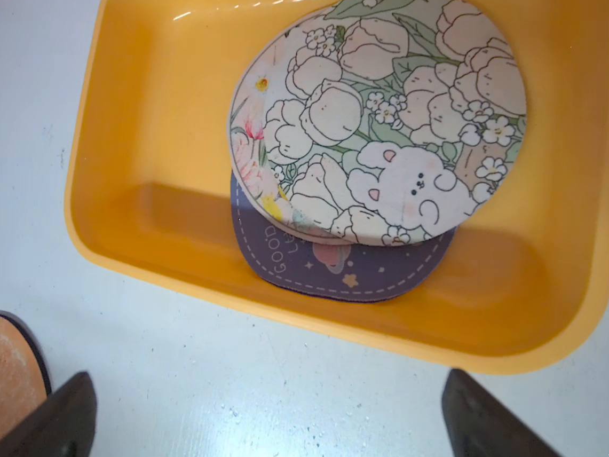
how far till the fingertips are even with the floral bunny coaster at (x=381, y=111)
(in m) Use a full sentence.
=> The remaining forward travel before the fingers are even with the floral bunny coaster at (x=381, y=111) is 0.186 m.
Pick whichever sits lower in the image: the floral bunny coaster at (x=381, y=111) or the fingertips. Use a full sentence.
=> The fingertips are lower in the image.
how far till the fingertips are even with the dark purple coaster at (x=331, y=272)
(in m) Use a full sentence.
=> The remaining forward travel before the fingers are even with the dark purple coaster at (x=331, y=272) is 0.140 m.
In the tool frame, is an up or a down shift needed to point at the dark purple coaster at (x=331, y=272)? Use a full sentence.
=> In the gripper's frame, pointing straight at the dark purple coaster at (x=331, y=272) requires the gripper to move down.
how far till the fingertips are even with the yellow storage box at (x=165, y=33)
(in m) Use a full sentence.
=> The remaining forward travel before the fingers are even with the yellow storage box at (x=165, y=33) is 0.324 m.
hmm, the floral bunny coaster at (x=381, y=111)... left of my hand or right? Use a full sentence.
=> To bring the tool in line with the floral bunny coaster at (x=381, y=111), nudge it right.
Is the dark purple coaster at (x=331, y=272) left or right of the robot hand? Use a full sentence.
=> The dark purple coaster at (x=331, y=272) lies to the gripper's right.
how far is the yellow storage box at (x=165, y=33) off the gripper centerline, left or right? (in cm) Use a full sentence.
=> To line the gripper up with the yellow storage box at (x=165, y=33), it needs to move 11.5 cm to the left.
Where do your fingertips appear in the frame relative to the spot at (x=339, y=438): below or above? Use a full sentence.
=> The fingertips appear above the spot at (x=339, y=438) in the frame.
